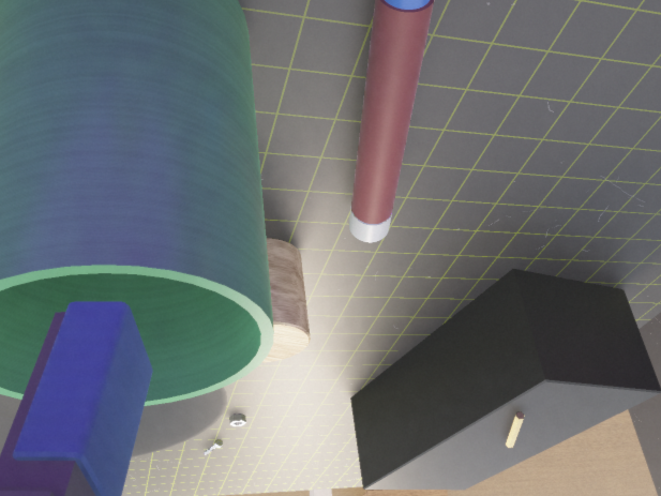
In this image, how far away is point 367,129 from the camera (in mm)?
250

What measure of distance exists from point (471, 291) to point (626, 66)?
160 mm

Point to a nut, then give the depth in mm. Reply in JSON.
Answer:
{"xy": [238, 419], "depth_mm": 495}

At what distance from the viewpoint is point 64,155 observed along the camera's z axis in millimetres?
153

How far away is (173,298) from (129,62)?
7.2cm

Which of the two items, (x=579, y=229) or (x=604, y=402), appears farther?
(x=604, y=402)

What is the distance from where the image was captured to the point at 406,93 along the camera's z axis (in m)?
0.23

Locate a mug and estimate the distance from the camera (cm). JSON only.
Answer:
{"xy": [104, 188], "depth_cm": 14.9}

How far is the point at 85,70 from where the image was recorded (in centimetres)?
16.6

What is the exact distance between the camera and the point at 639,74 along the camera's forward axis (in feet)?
0.86

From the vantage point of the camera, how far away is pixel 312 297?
1.222ft

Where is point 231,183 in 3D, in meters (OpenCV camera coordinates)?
(-0.023, -0.015, 0.169)

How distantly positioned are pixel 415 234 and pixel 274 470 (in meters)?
0.36

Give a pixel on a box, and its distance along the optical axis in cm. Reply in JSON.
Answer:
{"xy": [496, 375], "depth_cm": 36.9}

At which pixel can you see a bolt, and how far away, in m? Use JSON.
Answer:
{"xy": [214, 446], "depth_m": 0.537}

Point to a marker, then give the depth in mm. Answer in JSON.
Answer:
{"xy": [388, 107], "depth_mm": 237}

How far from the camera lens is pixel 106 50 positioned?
6.67 inches

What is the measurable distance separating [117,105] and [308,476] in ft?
1.77

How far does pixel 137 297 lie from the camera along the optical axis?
8.41 inches

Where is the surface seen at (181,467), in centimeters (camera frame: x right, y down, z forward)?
(-11.7, 17.3, 58.2)
